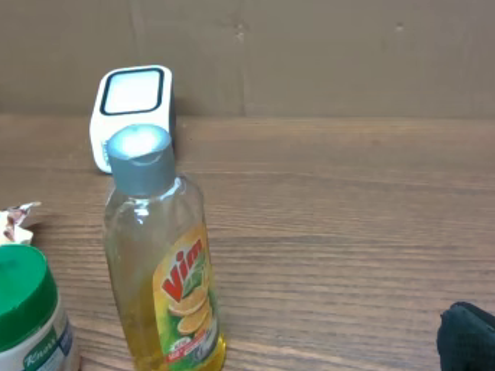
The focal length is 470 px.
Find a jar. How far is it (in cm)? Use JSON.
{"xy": [0, 282], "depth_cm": 26.0}
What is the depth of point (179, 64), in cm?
64.4
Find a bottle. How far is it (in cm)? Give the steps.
Pixel: (160, 272)
Edge pixels: (110, 272), (208, 256)
Span in the image = sqrt((208 - 110)**2 + (272 - 256)**2) = 99 px
Physical span ~ 5.1 cm
Distance from the camera = focal length * physical span / span in the image = 470 * 5.1 / 99 = 24.2 cm
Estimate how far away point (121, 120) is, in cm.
51.4
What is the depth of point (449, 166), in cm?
47.4
